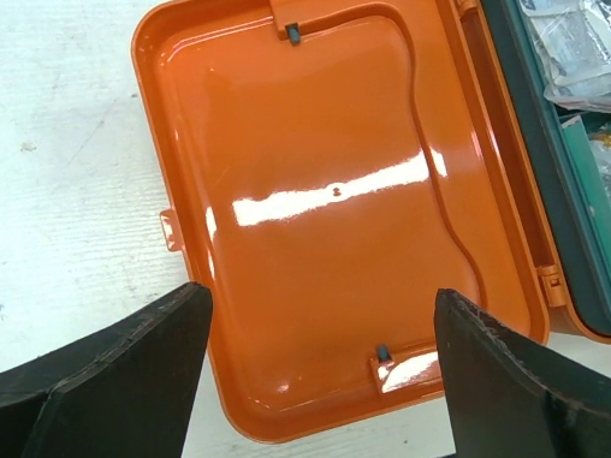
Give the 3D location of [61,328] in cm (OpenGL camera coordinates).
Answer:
(-14.6, -6.0, -32.0)

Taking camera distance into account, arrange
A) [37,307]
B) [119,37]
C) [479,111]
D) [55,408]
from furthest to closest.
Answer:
1. [119,37]
2. [37,307]
3. [479,111]
4. [55,408]

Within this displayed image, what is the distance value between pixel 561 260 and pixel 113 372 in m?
0.205

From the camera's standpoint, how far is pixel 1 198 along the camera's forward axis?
0.325 meters

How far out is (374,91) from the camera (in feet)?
0.880

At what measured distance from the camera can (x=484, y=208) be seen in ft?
0.826

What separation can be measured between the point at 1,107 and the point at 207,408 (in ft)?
0.739

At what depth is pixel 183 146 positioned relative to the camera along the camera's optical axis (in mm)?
269

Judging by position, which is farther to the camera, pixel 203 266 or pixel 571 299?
pixel 203 266

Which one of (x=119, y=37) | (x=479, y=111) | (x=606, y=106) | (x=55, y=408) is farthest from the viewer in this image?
(x=119, y=37)

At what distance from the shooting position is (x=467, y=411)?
0.107m

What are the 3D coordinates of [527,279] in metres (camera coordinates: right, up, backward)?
(0.105, -0.024, -0.239)

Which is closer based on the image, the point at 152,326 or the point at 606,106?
the point at 152,326

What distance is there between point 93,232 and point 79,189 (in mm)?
28

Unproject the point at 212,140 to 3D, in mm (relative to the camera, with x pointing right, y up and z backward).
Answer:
(-47, 45, -271)

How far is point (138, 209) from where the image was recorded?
0.335 meters

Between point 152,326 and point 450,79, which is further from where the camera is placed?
point 450,79

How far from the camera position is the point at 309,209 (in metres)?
0.264

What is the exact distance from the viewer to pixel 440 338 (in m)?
0.137

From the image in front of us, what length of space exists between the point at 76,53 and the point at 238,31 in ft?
0.429

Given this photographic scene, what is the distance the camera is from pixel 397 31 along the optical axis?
0.269 metres

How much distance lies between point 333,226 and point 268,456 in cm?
16.2

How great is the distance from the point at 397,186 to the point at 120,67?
0.203 meters
